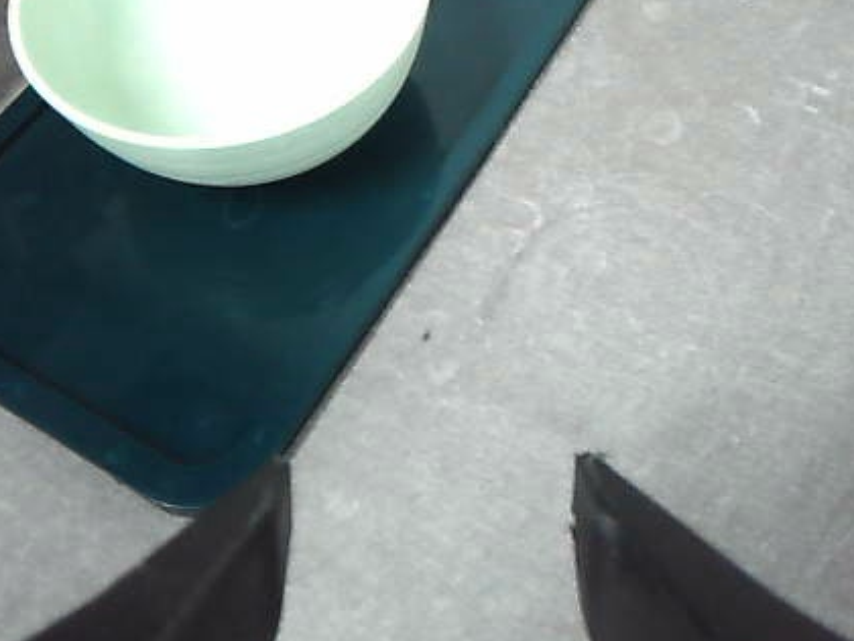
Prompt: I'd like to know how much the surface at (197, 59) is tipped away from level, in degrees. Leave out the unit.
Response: 26

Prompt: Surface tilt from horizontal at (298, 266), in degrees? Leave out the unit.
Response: 1

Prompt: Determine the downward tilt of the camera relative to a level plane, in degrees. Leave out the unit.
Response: 65

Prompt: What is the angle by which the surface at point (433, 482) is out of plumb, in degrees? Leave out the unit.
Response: 90

